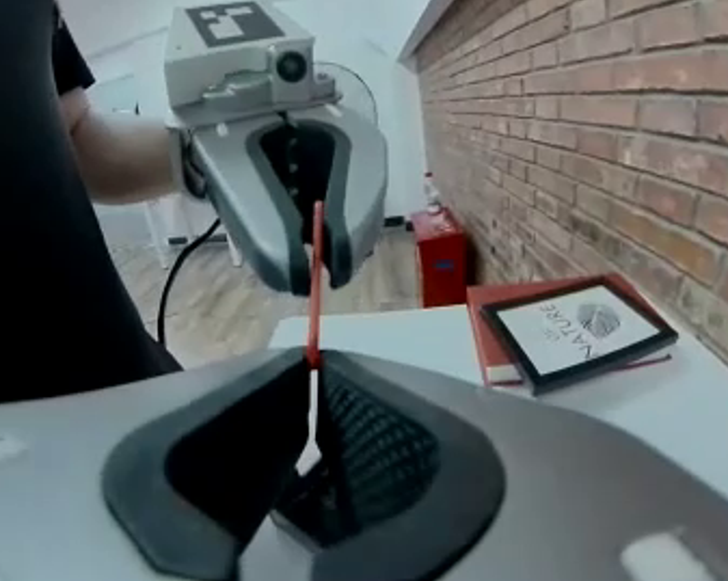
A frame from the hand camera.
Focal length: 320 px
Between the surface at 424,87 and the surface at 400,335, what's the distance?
2110 millimetres.
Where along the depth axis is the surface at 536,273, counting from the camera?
897 millimetres.
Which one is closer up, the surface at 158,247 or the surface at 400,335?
The surface at 400,335.
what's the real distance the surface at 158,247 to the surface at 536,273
2720 millimetres.
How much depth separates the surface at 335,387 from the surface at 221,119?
30 millimetres.
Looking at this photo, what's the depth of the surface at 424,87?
1971 millimetres.
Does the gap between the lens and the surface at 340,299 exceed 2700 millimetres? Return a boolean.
False
